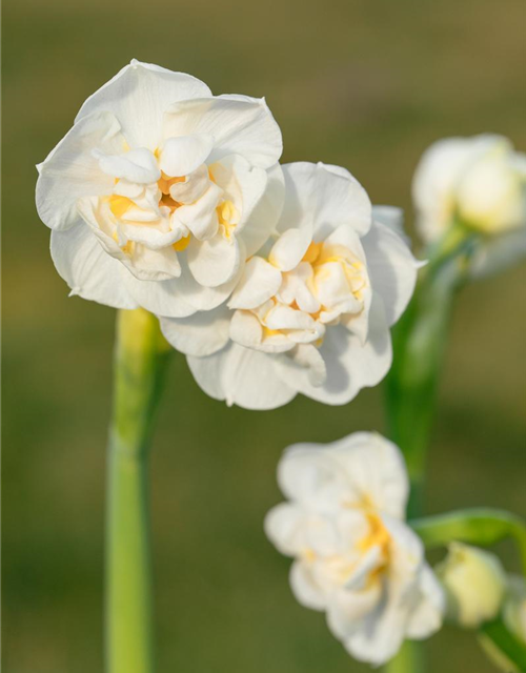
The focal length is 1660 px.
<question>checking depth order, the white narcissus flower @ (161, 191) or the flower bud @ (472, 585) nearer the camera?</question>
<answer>the white narcissus flower</answer>
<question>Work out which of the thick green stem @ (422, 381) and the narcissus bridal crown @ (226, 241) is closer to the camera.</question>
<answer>the narcissus bridal crown</answer>
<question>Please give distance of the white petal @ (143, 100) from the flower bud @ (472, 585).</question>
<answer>4.2 inches</answer>
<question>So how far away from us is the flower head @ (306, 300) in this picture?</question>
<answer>10.2 inches</answer>
